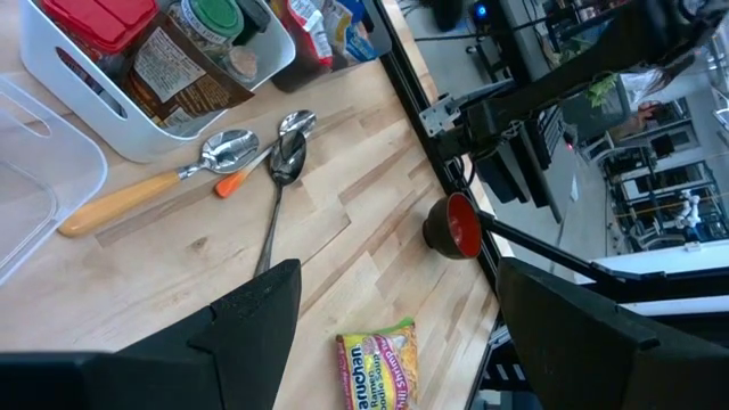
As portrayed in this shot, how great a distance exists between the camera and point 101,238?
28.7cm

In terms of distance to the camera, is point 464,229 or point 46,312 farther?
point 464,229

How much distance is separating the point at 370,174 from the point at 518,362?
22.88 inches

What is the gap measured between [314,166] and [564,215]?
3.196 ft

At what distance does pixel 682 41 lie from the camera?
0.41 m

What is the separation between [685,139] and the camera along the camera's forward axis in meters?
3.67

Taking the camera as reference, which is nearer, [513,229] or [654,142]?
[513,229]

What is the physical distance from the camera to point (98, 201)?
0.945ft

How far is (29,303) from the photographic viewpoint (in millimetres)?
247

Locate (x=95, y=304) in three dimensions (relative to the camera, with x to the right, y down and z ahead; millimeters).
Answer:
(-204, 72, 273)

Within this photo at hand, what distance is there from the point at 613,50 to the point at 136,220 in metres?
0.58

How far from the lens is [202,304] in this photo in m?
0.33

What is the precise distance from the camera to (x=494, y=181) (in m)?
1.94

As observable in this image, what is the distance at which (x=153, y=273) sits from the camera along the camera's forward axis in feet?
1.01

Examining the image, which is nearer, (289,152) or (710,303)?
(289,152)

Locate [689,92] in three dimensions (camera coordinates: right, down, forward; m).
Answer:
(3.169, -1.142, 3.592)

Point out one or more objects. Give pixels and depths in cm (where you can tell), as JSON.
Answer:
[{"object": "red bowl", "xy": [456, 223]}, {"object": "orange handle", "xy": [127, 198], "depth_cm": 30.2}]

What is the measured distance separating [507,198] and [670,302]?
1.38 meters
